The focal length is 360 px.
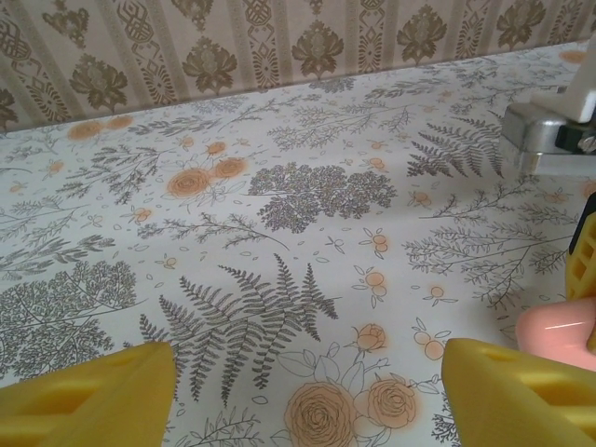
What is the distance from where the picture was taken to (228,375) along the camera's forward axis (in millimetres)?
222

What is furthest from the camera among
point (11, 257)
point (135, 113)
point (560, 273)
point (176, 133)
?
point (135, 113)

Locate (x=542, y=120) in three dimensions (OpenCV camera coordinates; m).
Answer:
(0.094, -0.040, 0.140)

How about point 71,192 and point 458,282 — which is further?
point 71,192

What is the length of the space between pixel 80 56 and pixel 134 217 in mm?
253

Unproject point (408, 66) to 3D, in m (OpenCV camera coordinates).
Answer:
(0.151, -0.222, 0.509)

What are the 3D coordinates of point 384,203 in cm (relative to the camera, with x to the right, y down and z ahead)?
(7.1, -1.8, 31.0)

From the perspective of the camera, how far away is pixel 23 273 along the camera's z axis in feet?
0.95

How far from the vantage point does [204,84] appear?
48.1 cm

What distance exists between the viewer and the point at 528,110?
152mm

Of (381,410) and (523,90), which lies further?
(523,90)

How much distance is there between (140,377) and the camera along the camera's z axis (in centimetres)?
7.5

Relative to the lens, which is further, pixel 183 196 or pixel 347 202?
pixel 183 196

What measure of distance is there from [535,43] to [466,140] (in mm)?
294

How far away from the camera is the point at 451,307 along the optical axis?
0.791ft

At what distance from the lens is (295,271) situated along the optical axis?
27.0 centimetres

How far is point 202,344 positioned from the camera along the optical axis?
0.24 metres

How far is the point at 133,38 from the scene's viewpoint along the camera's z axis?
427mm

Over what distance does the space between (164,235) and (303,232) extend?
117 millimetres

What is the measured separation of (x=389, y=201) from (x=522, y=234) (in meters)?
0.10

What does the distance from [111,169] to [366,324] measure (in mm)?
299

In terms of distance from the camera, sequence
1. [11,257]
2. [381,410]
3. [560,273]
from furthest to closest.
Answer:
[11,257]
[560,273]
[381,410]

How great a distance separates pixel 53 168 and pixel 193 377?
0.973 feet
